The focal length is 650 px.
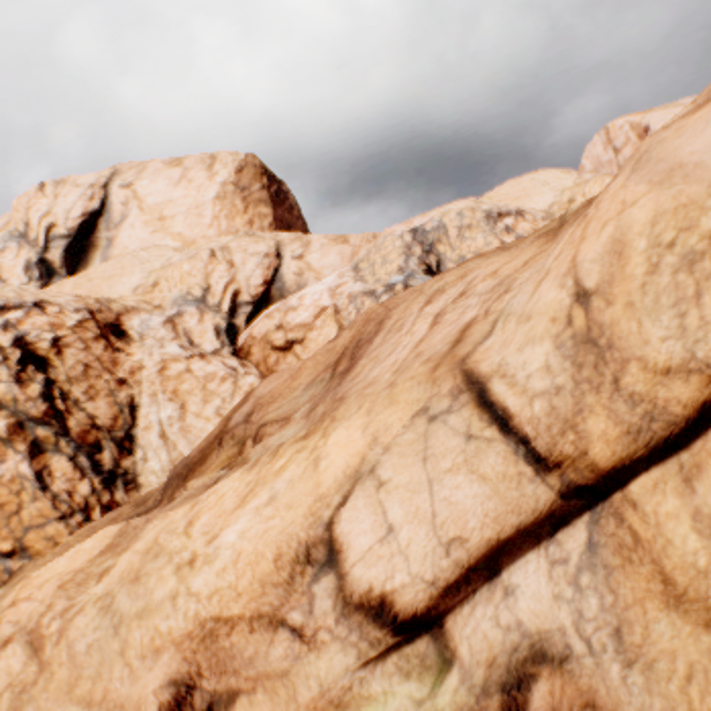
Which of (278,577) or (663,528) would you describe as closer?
(663,528)

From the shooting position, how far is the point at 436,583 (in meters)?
6.54

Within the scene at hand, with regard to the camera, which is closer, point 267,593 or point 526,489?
point 526,489

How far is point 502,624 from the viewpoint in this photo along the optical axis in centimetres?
655

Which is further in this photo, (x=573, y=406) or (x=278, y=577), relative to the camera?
(x=278, y=577)

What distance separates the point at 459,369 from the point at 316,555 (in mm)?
2564

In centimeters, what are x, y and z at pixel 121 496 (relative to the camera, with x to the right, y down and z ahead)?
(-1179, 724, 3424)

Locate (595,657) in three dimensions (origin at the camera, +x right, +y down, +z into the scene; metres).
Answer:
(2.39, 2.99, 6.16)

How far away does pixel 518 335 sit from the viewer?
734 cm

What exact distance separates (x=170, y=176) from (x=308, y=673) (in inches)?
2929

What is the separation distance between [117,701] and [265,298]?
3924cm

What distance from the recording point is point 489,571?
6828 mm

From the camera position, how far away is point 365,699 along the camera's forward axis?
664 cm

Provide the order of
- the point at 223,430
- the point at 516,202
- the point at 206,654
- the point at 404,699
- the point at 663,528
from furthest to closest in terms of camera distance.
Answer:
the point at 516,202 > the point at 223,430 > the point at 206,654 > the point at 404,699 > the point at 663,528

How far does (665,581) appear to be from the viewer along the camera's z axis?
18.9ft

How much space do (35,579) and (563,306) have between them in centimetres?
679

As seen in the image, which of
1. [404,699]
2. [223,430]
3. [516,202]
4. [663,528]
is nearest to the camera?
[663,528]

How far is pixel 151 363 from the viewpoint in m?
38.5

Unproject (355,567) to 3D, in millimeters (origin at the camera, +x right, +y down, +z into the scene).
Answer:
(21, 2198, 6684)

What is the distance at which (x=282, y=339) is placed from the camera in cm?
4149

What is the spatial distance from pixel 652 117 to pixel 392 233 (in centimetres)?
2125

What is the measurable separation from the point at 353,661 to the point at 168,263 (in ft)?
137

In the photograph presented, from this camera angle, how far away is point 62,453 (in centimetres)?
3299
